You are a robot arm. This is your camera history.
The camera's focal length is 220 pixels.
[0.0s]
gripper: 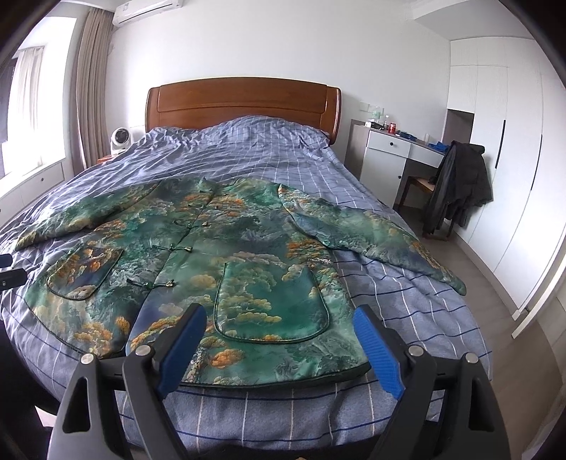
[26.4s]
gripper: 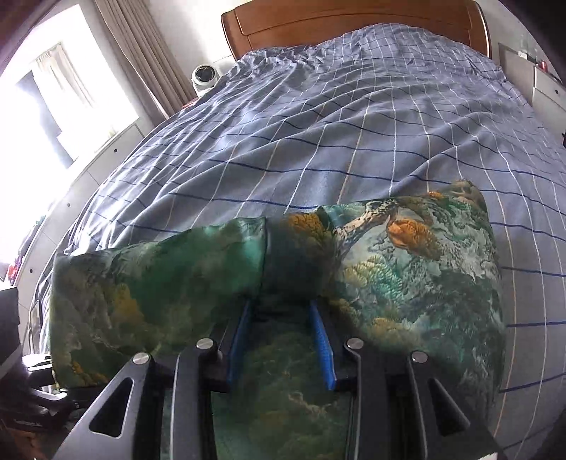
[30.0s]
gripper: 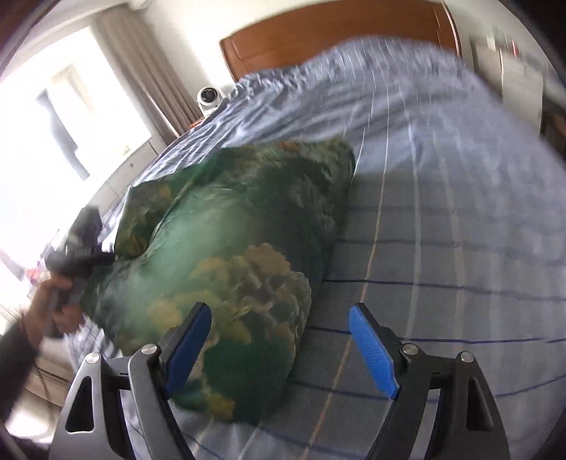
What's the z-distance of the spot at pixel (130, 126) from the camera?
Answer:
about 166.9 centimeters
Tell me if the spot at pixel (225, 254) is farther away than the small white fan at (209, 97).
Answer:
no
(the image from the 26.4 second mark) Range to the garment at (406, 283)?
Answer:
about 9.9 centimeters
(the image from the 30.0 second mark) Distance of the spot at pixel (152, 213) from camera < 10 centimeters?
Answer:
no
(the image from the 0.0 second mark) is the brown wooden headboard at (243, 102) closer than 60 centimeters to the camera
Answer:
no
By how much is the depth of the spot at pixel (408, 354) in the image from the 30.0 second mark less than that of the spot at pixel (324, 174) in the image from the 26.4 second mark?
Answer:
16.8 centimeters
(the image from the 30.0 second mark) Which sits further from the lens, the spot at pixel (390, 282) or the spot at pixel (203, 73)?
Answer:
the spot at pixel (203, 73)
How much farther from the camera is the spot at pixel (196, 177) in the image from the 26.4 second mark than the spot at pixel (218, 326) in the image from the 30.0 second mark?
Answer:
12.1 centimeters
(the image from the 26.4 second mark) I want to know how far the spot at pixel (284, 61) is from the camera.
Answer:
about 82.0 centimeters
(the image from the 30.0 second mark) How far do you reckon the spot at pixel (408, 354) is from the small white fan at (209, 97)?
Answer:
about 226.9 centimeters
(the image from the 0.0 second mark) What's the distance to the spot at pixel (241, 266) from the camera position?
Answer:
about 31.7 centimeters
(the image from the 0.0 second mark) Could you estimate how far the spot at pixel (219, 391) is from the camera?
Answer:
about 19.5 centimeters
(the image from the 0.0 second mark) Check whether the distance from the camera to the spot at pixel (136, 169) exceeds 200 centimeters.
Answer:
no
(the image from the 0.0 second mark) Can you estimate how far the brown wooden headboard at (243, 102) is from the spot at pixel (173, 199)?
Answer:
about 152.6 centimeters
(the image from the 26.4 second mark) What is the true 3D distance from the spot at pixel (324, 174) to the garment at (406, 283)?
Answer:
about 16.7 centimeters
